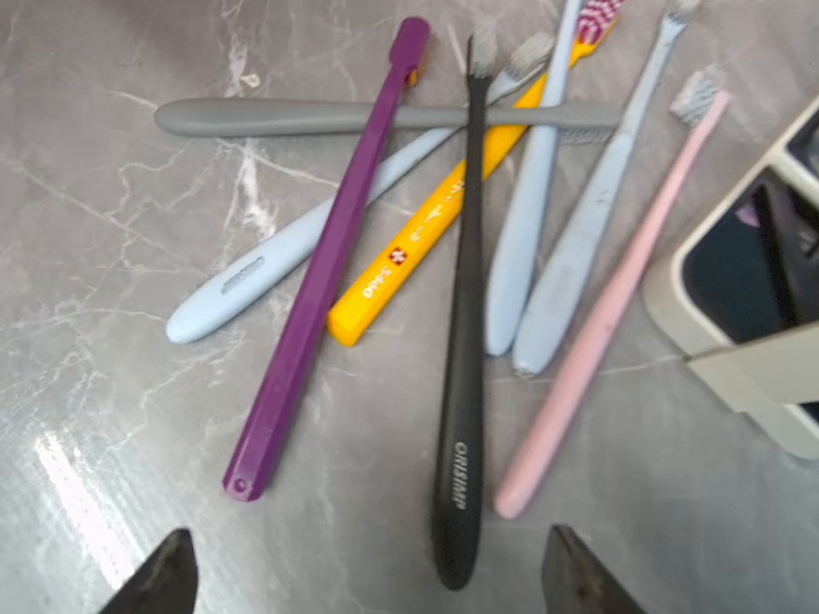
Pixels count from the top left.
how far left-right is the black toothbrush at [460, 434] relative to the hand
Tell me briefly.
About 1 in to the right.
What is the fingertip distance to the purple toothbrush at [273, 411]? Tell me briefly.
The gap is 3 in.
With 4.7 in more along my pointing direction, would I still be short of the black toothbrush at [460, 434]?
No
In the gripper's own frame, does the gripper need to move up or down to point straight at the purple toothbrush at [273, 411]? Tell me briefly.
Move the gripper down.
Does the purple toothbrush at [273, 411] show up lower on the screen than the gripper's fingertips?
No.
